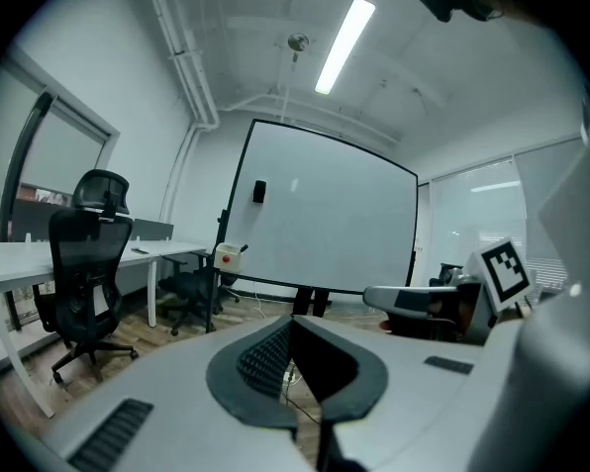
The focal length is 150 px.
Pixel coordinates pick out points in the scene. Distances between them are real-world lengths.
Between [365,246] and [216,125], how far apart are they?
9.316 ft

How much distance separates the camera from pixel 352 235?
81.6 centimetres

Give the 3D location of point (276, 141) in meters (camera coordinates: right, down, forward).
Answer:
(-0.098, -0.532, 0.756)

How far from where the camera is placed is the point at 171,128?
146.8 centimetres

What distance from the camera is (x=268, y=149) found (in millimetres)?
749

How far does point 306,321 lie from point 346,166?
3.002 ft

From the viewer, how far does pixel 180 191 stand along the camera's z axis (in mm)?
2067

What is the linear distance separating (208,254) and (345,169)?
181.5 centimetres

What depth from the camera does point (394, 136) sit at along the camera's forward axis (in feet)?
8.121

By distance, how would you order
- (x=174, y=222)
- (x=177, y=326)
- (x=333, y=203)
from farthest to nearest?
1. (x=174, y=222)
2. (x=177, y=326)
3. (x=333, y=203)

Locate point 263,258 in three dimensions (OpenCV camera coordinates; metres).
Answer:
(-0.157, 0.115, 0.734)

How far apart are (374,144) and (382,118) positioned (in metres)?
0.582

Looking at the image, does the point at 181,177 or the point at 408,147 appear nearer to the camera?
the point at 181,177

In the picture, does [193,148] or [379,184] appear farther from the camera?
[193,148]

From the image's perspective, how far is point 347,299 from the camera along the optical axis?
8.556ft

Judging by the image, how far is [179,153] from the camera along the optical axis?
1.863m

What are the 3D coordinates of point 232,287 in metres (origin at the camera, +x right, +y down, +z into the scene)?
(-1.085, 0.889, 2.373)

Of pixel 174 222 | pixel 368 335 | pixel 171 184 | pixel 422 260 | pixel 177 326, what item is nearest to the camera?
pixel 368 335

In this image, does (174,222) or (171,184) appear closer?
(171,184)

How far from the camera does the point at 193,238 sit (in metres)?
2.144

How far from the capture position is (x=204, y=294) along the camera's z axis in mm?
1217

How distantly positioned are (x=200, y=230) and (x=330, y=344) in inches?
102.89

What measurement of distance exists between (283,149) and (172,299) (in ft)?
7.558
